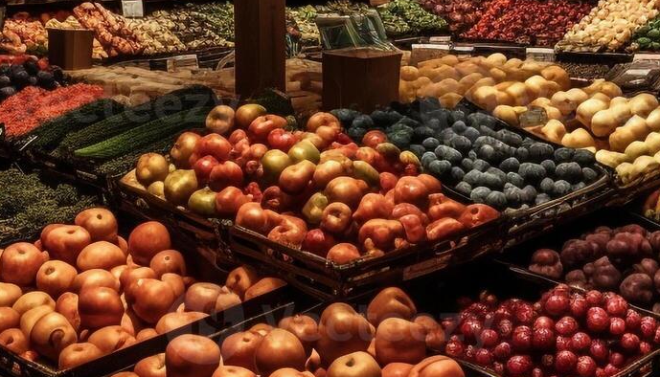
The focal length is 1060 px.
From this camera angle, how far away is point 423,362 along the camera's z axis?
241 cm

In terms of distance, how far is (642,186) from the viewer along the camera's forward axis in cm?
376

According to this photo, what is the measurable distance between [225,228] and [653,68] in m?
5.33

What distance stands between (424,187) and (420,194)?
47 mm

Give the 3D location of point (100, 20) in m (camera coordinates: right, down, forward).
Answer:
(-1.91, -1.41, 8.94)

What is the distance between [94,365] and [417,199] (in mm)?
1060

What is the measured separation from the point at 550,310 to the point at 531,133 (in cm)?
131

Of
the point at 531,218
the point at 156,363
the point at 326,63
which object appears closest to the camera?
the point at 156,363

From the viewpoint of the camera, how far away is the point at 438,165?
137 inches

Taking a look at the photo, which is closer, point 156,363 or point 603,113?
point 156,363

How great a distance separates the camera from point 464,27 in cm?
994

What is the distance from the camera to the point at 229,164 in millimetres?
3225

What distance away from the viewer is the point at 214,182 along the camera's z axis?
323 cm

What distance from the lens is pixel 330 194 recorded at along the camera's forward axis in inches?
118

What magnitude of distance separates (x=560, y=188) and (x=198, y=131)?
1299mm

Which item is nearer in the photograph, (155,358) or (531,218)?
(155,358)

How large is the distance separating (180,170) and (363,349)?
1.14 m

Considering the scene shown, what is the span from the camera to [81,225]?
3344mm

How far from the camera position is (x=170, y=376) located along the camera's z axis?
7.97 ft

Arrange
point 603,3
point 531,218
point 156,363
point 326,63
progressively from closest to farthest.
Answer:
1. point 156,363
2. point 531,218
3. point 326,63
4. point 603,3

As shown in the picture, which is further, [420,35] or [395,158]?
[420,35]

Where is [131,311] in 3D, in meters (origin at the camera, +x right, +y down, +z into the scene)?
(-0.54, 0.33, 2.97)

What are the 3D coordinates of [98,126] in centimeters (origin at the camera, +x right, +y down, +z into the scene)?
(-88, -24, 409)
